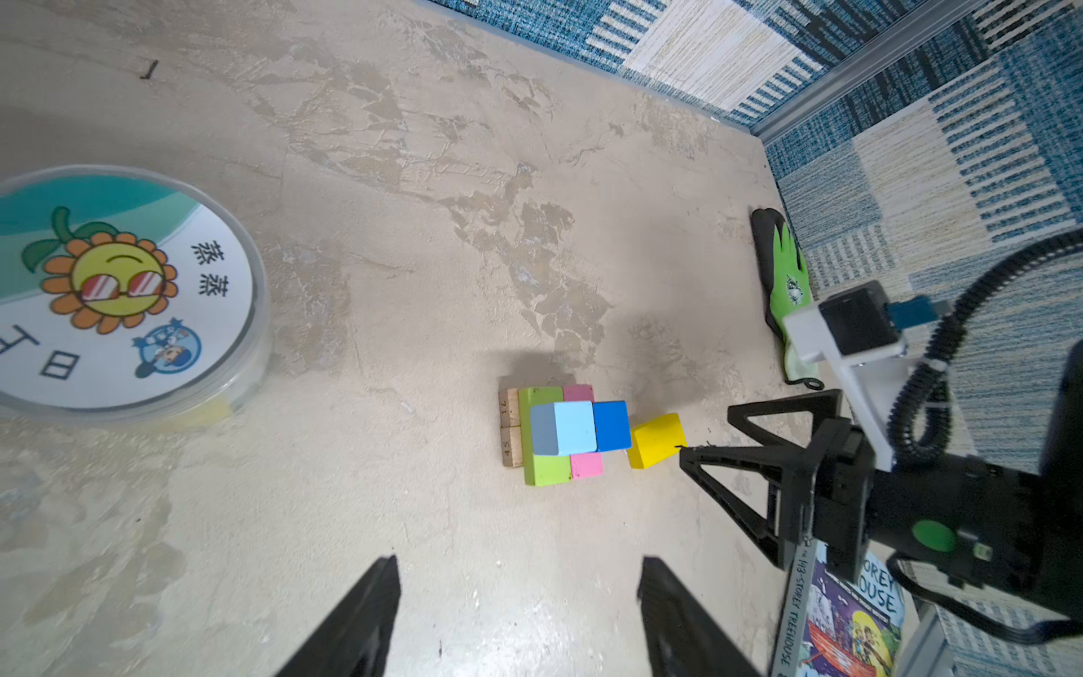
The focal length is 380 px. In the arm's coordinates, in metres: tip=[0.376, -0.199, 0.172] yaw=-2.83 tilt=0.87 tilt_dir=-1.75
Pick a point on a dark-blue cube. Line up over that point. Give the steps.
Dark-blue cube: pixel (611, 412)
Spot straight below the gripper: (386, 487)
Offset right in the image ≈ 0.130 m
Offset up in the image ≈ 0.040 m
Image right, in the arm's axes = (cos(yaw), sin(yaw)) = (cos(-2.83), sin(-2.83)) = (-0.952, -0.307)
Image up, in the arm's axes = (-sin(yaw), cos(yaw)) = (0.307, -0.952)
Move = offset right · image right + offset up · image up = 0.130 · (-0.952, -0.307) + 0.040 · (0.307, -0.952) = (-0.111, -0.078) m
Goal = tip + move = (0.376, -0.199) + (-0.111, -0.078) = (0.265, -0.277) m
Length of the move = √((-0.111)² + (-0.078)²) = 0.136 m
Lined up to begin with (within 0.02 m)? 0.136 ≥ 0.02, so no
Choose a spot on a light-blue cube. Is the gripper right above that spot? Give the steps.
Light-blue cube: pixel (562, 421)
Spot straight below the gripper: (386, 487)
Offset right in the image ≈ 0.089 m
Offset up in the image ≈ 0.034 m
Image right, in the arm's axes = (cos(yaw), sin(yaw)) = (cos(-2.83), sin(-2.83)) = (-0.952, -0.307)
Image up, in the arm's axes = (-sin(yaw), cos(yaw)) = (0.307, -0.952)
Move = offset right · image right + offset up · image up = 0.089 · (-0.952, -0.307) + 0.034 · (0.307, -0.952) = (-0.074, -0.060) m
Goal = tip + move = (0.376, -0.199) + (-0.074, -0.060) = (0.302, -0.259) m
Length of the move = √((-0.074)² + (-0.060)²) = 0.095 m
Lined up (within 0.02 m)? 0.095 ≥ 0.02, so no
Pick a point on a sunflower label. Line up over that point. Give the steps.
Sunflower label: pixel (126, 271)
Spot straight below the gripper: (386, 487)
Offset right in the image ≈ -0.107 m
Offset up in the image ≈ 0.075 m
Image right, in the arm's axes = (cos(yaw), sin(yaw)) = (cos(-2.83), sin(-2.83)) = (-0.952, -0.307)
Image up, in the arm's axes = (-sin(yaw), cos(yaw)) = (0.307, -0.952)
Move = offset right · image right + offset up · image up = -0.107 · (-0.952, -0.307) + 0.075 · (0.307, -0.952) = (0.125, -0.039) m
Goal = tip + move = (0.376, -0.199) + (0.125, -0.039) = (0.501, -0.238) m
Length of the move = √(0.125² + (-0.039)²) = 0.131 m
Lined up to begin with (within 0.02 m)? 0.131 ≥ 0.02, so no
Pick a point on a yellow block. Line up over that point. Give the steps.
Yellow block: pixel (660, 435)
Spot straight below the gripper: (386, 487)
Offset right in the image ≈ 0.224 m
Offset up in the image ≈ 0.028 m
Image right, in the arm's axes = (cos(yaw), sin(yaw)) = (cos(-2.83), sin(-2.83)) = (-0.952, -0.307)
Image up, in the arm's axes = (-sin(yaw), cos(yaw)) = (0.307, -0.952)
Move = offset right · image right + offset up · image up = 0.224 · (-0.952, -0.307) + 0.028 · (0.307, -0.952) = (-0.205, -0.095) m
Goal = tip + move = (0.376, -0.199) + (-0.205, -0.095) = (0.171, -0.294) m
Length of the move = √((-0.205)² + (-0.095)²) = 0.226 m
Lined up to begin with (within 0.02 m)? 0.226 ≥ 0.02, so no
